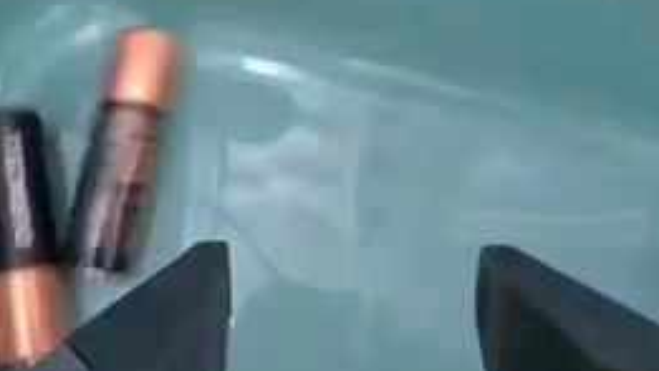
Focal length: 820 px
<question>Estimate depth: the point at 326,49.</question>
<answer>16.5 cm</answer>
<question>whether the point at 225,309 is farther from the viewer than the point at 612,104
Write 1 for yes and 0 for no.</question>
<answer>0</answer>
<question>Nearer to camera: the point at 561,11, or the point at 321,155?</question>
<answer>the point at 561,11</answer>
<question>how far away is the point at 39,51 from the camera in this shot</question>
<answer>15.9 cm</answer>
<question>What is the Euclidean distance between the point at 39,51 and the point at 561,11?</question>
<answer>9.9 cm</answer>
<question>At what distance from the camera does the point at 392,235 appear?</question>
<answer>16.3 cm</answer>
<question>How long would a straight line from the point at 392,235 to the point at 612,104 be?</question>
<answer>5.0 cm</answer>
